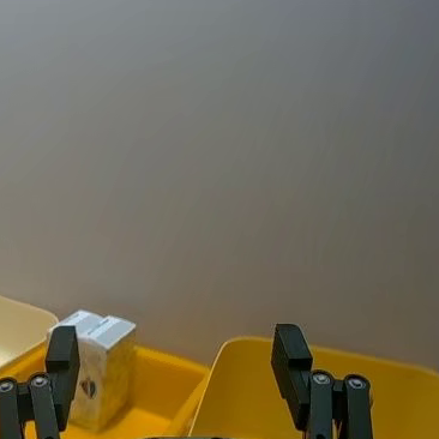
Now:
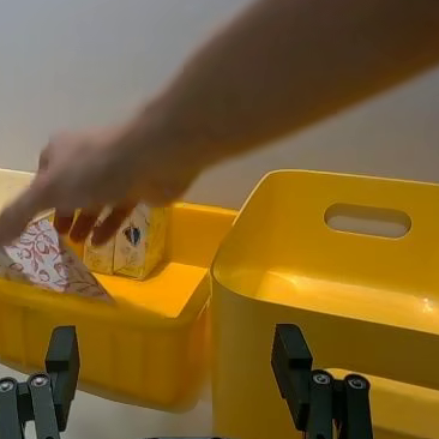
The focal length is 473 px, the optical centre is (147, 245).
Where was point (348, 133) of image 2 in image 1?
[312, 302]
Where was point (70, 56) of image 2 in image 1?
[48, 197]
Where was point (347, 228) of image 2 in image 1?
hidden
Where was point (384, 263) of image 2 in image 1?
hidden
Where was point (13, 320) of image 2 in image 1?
out of view
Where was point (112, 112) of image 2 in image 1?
[84, 252]
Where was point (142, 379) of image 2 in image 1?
out of view
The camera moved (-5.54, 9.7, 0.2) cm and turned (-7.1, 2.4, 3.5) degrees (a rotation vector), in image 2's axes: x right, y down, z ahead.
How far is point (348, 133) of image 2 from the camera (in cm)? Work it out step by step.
Same point in image 1: (312, 302)
Lens distortion: small
Corrected for the turn = (312, 302) rotated by (7.1, -2.4, -3.5) degrees = (291, 233)
Disparity in y = 233 − 133 = 100 px
Pixels from centre = 233 − 245 = -12 px
Depth = (focal length × move down − pixels from centre × move ahead) / disparity = (473 × 9.7 − (-12) × 0.2) / 100 = (4588.1 − (-2.4)) / 100 = 4590.5 / 100 = 45.9 cm
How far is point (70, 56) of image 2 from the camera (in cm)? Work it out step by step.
Same point in image 1: (48, 197)
Lens distortion: small
Corrected for the turn = (48, 197) rotated by (7.1, -2.4, -3.5) degrees = (20, 143)
Disparity in y = 143 − 56 = 87 px
Pixels from centre = 143 − 245 = -102 px
Depth = (focal length × move down − pixels from centre × move ahead) / disparity = (473 × 9.7 − (-102) × 0.2) / 87 = (4588.1 − (-20.4)) / 87 = 4608.5 / 87 = 53.0 cm
